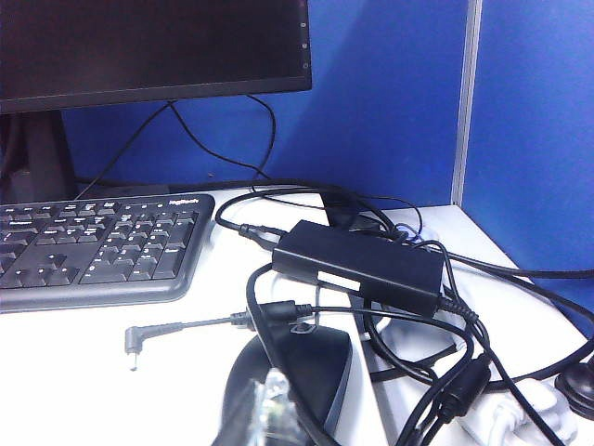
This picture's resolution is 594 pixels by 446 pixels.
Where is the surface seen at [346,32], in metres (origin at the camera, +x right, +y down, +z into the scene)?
(0.054, -0.232, 0.519)

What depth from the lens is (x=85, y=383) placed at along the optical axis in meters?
0.262

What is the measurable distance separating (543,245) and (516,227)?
0.154ft

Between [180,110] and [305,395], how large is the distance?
44.4 cm

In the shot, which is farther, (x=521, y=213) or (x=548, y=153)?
(x=521, y=213)

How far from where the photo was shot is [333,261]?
12.96 inches

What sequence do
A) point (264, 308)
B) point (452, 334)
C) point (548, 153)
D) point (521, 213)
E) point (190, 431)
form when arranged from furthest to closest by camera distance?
point (521, 213) → point (548, 153) → point (452, 334) → point (264, 308) → point (190, 431)

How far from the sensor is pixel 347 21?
1.687ft

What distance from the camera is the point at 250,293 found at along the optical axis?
0.273m

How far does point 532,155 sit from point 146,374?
15.99 inches

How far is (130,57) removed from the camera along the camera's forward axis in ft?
1.233

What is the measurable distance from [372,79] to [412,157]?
12.2 centimetres

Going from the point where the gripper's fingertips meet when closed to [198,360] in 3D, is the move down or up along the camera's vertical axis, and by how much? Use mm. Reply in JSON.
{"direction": "down", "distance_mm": 52}

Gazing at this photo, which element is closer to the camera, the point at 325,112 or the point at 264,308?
the point at 264,308

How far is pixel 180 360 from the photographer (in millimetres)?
274

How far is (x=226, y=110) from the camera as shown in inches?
21.71

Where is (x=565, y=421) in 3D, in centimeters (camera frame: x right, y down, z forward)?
(16.5, 12.5, 26.4)

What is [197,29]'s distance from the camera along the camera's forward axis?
37.0cm

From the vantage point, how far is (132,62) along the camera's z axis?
37.8 centimetres

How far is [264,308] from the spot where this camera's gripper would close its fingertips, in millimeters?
194

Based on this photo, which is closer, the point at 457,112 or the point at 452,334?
the point at 452,334

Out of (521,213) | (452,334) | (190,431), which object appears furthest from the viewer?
(521,213)

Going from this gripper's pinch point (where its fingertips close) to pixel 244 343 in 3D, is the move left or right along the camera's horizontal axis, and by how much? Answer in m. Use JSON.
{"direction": "left", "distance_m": 0.030}

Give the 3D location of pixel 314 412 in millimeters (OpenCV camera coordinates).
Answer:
(5, 86, 192)

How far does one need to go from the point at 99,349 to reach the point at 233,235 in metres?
0.173

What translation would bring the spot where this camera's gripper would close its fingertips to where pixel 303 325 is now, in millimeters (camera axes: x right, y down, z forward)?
(10, 26, 160)

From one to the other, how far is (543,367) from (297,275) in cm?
20.4
